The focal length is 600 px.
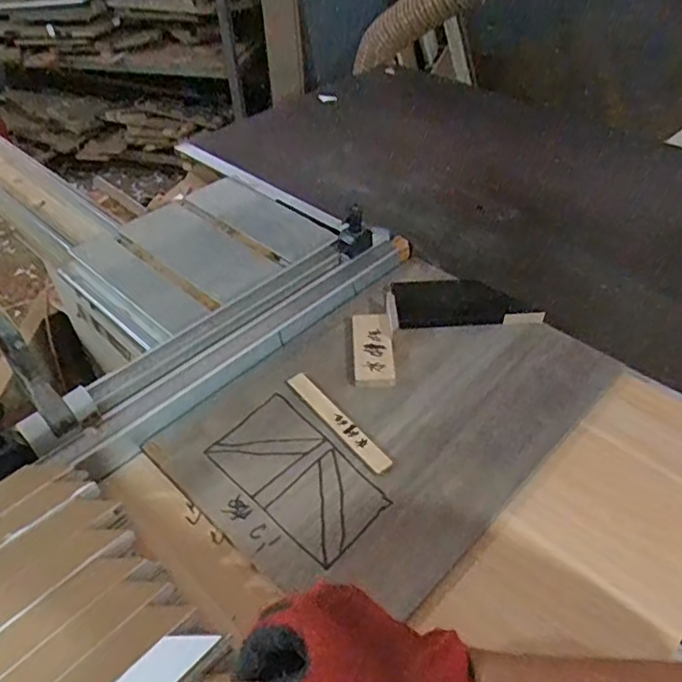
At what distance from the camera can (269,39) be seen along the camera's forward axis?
92.84 inches

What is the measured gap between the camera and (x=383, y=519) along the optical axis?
64.0cm

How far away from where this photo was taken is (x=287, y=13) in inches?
88.74

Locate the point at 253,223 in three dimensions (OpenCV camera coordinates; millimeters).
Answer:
(-164, -220, 1131)

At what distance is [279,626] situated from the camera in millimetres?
406

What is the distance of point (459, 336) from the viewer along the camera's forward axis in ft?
2.699

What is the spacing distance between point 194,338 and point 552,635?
1.766 feet

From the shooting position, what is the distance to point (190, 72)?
8.517 ft

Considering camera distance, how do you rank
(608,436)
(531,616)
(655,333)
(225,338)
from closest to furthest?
(531,616)
(608,436)
(225,338)
(655,333)

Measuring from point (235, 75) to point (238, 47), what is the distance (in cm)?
12.8

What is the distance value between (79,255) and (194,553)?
634mm

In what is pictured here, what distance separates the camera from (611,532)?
63.1 cm

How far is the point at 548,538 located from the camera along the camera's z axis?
24.52 inches

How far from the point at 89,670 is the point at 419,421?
1.349 feet

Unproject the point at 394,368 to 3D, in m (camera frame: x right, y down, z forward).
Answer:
(0.069, 0.035, 0.774)

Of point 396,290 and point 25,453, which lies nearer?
point 25,453

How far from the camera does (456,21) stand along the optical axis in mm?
2522

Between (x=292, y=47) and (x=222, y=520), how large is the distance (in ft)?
7.106

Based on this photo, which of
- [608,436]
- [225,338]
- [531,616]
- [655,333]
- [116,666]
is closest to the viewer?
[116,666]

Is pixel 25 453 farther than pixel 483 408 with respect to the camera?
No

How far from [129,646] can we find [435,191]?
102.0 cm

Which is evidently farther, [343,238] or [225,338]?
[343,238]

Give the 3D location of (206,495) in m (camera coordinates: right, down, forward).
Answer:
(-0.149, 0.172, 0.668)
